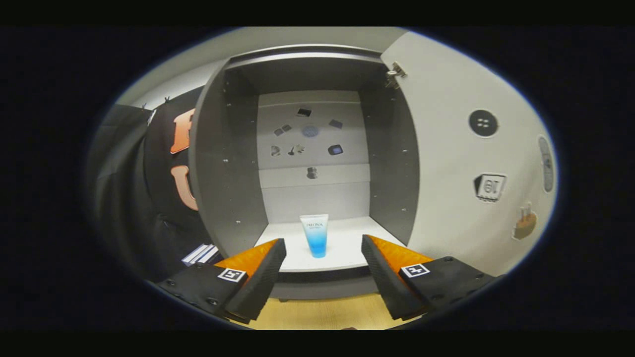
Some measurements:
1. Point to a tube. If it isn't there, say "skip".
(314, 235)
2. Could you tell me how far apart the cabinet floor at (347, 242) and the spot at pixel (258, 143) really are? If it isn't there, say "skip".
441mm.
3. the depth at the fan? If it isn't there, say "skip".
skip
